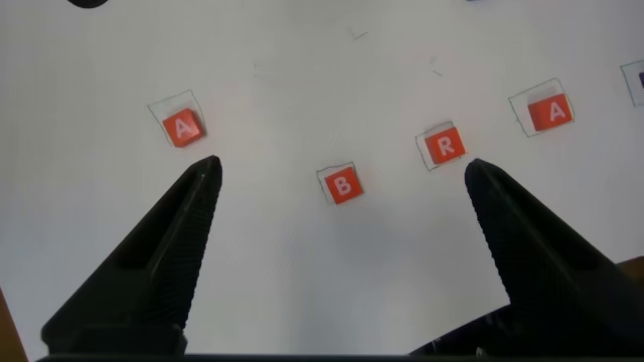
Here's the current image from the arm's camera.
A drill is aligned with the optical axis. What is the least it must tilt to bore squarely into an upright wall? ~88 deg
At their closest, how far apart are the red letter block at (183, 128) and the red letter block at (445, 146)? ~0.228 metres
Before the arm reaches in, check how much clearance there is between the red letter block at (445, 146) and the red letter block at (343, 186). ~0.080 metres
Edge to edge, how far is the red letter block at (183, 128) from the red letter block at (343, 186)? ~0.131 metres
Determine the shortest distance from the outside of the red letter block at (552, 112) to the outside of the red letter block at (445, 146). ~0.081 metres
